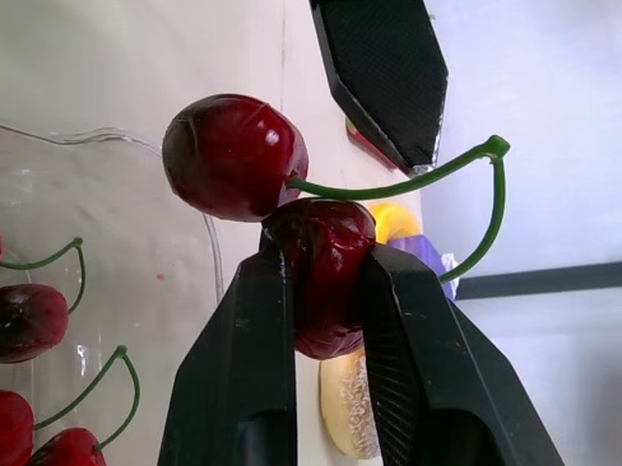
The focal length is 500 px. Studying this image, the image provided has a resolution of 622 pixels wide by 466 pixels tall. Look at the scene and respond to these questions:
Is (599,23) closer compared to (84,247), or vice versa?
(84,247)

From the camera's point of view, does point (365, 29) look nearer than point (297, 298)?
No

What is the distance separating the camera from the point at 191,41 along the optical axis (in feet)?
1.013

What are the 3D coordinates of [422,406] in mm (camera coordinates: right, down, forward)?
(13, 21, 62)

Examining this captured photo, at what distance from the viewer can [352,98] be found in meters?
0.115

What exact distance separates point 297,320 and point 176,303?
17.8cm

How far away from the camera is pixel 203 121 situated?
0.305ft

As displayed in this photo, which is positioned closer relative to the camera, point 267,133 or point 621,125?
point 267,133

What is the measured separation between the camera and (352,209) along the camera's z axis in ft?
0.314

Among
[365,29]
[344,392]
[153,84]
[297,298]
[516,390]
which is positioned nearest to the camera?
[516,390]

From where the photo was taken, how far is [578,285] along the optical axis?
73.2 centimetres

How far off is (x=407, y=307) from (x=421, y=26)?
84 millimetres

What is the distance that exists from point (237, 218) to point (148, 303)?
0.502 feet

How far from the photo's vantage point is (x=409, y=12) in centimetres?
12.9

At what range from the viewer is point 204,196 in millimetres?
97

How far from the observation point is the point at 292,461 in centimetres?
6.3

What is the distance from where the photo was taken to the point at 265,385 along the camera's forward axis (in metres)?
0.062

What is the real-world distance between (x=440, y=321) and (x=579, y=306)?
2.483 ft

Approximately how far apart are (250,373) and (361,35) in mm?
93

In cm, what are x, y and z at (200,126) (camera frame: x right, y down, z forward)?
(-2.1, -2.0, 9.3)

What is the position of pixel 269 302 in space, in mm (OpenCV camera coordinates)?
(-7, 11, 77)

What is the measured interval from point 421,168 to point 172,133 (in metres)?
0.052

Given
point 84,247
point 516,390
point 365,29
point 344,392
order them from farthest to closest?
1. point 344,392
2. point 84,247
3. point 365,29
4. point 516,390
